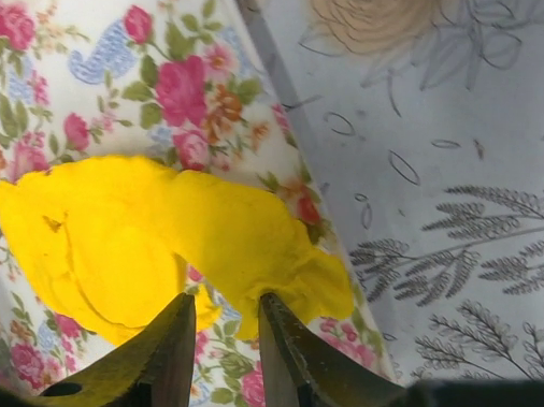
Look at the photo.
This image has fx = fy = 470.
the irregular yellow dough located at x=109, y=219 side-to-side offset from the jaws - Left: 5cm.
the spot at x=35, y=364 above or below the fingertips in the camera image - Below.
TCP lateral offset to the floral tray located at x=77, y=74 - Left: 6cm.
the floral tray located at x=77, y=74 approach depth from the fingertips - 10cm.
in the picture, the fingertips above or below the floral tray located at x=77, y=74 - Below.
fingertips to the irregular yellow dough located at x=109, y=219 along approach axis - 5cm.
